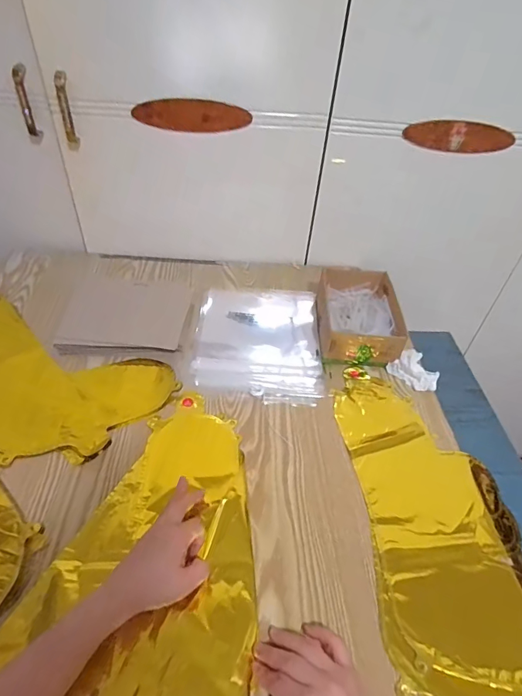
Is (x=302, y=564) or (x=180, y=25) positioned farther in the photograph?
(x=180, y=25)

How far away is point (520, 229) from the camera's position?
870 millimetres

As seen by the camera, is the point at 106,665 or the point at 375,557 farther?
the point at 375,557

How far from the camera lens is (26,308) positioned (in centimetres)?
72.2

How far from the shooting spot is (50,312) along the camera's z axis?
71.0 centimetres

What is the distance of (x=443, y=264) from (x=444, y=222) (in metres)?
0.098

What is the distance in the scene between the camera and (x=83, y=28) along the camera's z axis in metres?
0.762

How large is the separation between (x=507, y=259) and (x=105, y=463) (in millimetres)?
893

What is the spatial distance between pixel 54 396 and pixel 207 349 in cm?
23.4

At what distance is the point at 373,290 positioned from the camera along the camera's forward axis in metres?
0.776

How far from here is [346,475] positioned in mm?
543

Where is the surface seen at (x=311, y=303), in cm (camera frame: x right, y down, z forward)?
(9.9, -8.6, 81.5)

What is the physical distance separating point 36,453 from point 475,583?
544 mm

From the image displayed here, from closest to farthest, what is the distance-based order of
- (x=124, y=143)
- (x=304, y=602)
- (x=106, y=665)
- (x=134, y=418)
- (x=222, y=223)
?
(x=106, y=665)
(x=304, y=602)
(x=134, y=418)
(x=124, y=143)
(x=222, y=223)

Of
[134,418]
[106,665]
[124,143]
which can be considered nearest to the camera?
[106,665]

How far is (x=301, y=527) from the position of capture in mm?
493

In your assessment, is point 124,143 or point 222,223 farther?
point 222,223

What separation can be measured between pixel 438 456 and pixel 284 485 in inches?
8.75

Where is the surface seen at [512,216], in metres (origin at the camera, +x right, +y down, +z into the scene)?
(0.519, -0.271, 0.862)

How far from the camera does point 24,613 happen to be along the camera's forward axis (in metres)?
0.410

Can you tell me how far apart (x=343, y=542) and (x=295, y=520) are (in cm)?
6.0

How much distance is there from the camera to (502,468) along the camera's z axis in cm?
59.1

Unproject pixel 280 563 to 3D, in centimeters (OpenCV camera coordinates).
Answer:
(2.2, 24.0, 46.5)
